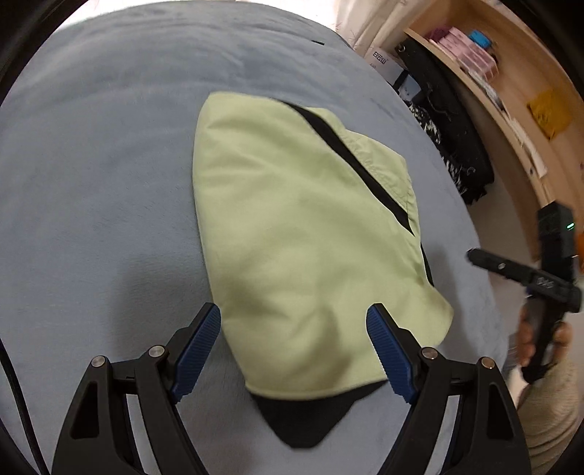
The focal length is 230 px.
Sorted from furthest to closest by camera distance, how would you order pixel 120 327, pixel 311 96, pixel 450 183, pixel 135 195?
pixel 450 183
pixel 311 96
pixel 135 195
pixel 120 327

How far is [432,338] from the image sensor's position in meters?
0.199

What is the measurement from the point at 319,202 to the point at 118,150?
191mm

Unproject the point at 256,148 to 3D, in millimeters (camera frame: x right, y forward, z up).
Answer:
(-26, 158, 75)

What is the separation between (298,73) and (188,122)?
252 millimetres

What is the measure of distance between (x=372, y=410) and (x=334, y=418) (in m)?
0.047

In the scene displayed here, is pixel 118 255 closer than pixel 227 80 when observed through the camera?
Yes

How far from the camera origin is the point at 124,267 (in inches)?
5.02

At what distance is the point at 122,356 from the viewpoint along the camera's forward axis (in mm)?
106

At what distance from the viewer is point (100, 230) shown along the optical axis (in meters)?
0.125

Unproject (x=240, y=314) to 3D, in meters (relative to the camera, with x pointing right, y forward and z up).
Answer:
(-0.029, 0.123, -0.039)

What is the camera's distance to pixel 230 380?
13.0 cm

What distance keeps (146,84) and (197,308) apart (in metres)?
0.276

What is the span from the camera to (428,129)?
71.1 centimetres

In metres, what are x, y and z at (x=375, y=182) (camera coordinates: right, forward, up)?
(0.101, 0.249, 0.078)

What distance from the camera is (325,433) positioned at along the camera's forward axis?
137 mm

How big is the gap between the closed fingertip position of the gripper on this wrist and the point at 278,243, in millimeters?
39

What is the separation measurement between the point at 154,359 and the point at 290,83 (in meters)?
0.383

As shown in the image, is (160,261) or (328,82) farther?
(328,82)

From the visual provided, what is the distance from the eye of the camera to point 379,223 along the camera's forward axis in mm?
205

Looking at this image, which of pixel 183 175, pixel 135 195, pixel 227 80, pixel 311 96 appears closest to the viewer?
pixel 135 195

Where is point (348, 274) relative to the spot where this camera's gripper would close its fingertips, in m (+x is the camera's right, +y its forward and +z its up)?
(0.043, 0.034, 0.014)

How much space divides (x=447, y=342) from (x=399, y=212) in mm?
197

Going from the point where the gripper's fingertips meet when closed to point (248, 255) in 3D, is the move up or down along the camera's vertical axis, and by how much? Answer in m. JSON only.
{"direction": "up", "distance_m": 0.030}

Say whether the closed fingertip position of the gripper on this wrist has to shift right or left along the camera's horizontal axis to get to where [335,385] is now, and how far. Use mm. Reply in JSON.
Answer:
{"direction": "right", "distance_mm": 29}

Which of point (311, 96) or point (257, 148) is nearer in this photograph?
point (257, 148)

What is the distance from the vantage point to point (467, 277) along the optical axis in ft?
1.065
